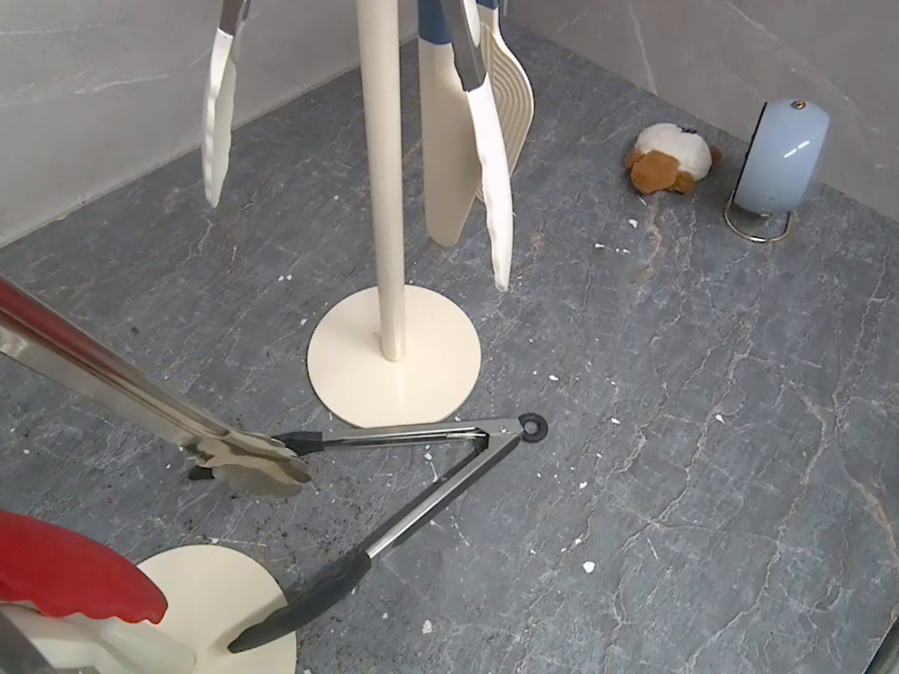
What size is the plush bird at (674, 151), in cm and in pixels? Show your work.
Physical span: about 7.7 cm
Edge pixels: (639, 190), (694, 130)
Apparent span = sqrt((694 - 639)^2 + (190 - 130)^2) = 81 px
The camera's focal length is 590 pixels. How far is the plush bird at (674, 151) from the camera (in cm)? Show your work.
Distance = focal length * physical span / apparent span = 590 * 7.7 / 81 = 56.1 cm
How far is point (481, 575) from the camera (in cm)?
38.8
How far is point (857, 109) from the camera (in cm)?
59.0
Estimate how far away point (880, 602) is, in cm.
37.6
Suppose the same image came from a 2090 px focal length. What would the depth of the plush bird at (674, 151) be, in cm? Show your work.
Distance = focal length * physical span / apparent span = 2090 * 7.7 / 81 = 198.7 cm
